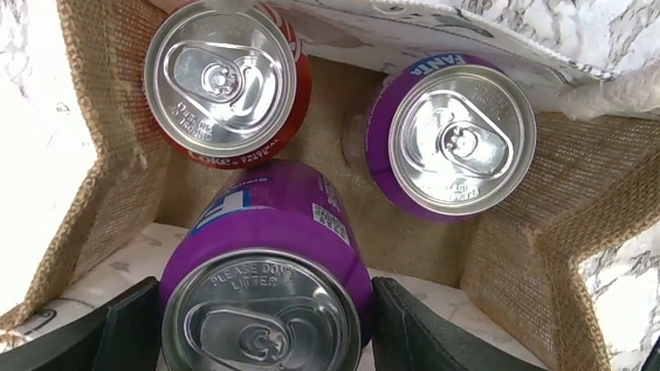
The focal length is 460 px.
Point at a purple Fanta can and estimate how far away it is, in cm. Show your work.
Pixel: (442, 137)
Endpoints: (389, 200), (502, 73)
Size in the image = √((502 - 389)² + (200 - 73)²) = 170 px
Actual size ≈ 6.0 cm
Depth = focal length × actual size / size in the image = 460 × 6.0 / 170 = 16.2 cm
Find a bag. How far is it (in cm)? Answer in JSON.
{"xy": [588, 196], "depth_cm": 16.3}
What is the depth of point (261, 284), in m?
0.12
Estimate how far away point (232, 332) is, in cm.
12.2
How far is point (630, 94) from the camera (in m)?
0.12
